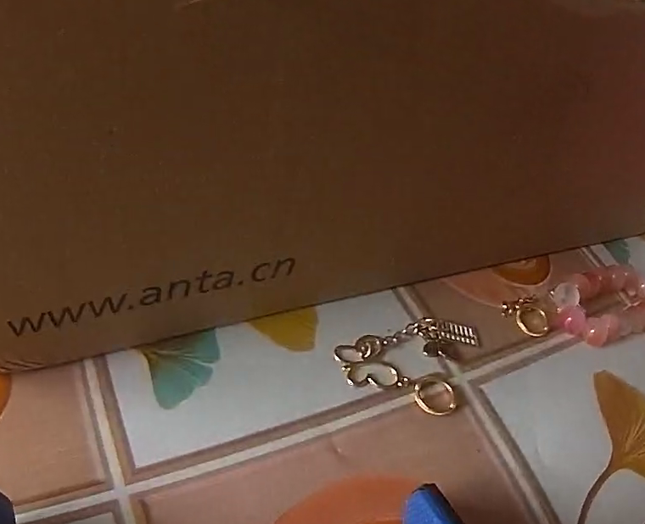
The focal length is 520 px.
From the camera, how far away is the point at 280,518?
0.372 ft

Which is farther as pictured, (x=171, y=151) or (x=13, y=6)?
(x=171, y=151)

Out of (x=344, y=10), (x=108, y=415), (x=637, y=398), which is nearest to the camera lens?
(x=344, y=10)

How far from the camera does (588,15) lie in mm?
124

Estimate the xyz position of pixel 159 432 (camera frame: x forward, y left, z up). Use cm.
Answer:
(12.4, 4.1, -4.4)

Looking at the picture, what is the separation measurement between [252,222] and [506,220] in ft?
0.323

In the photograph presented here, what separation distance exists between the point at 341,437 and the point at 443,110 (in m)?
0.091

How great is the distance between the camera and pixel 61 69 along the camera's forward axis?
0.085 metres

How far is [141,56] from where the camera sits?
0.091m

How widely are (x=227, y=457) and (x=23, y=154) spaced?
8.7 cm

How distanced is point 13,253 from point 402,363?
0.114 m

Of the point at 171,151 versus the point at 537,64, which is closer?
the point at 171,151

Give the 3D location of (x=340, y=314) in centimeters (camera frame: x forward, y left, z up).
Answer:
(16.7, -0.6, -1.7)

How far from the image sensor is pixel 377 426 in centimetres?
13.8

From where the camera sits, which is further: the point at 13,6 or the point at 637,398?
the point at 637,398

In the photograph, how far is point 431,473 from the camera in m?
0.130

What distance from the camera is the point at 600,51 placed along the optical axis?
13.6 cm

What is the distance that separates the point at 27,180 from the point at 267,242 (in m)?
0.067

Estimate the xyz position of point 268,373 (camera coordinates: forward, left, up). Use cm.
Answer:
(14.6, 1.5, -3.2)

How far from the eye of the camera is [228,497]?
11.4 centimetres

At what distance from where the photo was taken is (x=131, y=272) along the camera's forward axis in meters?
0.129

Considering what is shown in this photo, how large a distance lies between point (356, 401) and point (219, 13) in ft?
0.346

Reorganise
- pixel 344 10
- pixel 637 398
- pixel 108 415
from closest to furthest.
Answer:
pixel 344 10, pixel 108 415, pixel 637 398
